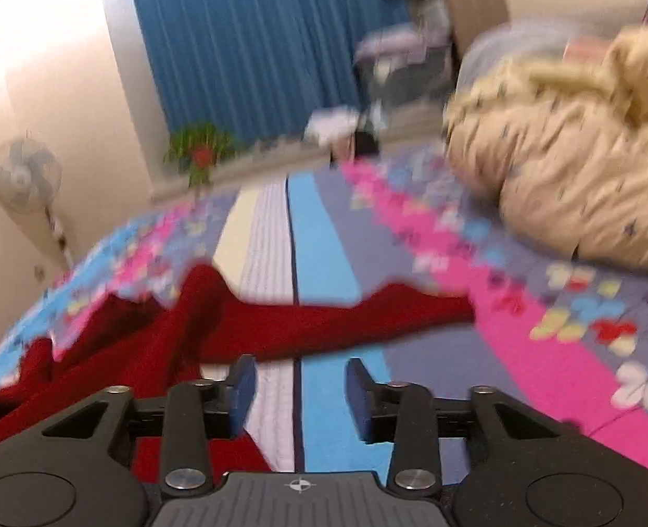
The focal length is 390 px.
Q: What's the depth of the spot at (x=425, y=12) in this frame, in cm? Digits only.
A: 215.1
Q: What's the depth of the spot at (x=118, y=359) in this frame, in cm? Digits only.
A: 50.5
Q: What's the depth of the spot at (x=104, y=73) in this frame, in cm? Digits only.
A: 175.1
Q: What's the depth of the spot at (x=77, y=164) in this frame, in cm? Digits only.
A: 189.4
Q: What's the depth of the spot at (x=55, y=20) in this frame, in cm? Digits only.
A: 156.7
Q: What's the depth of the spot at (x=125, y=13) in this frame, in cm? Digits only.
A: 194.3
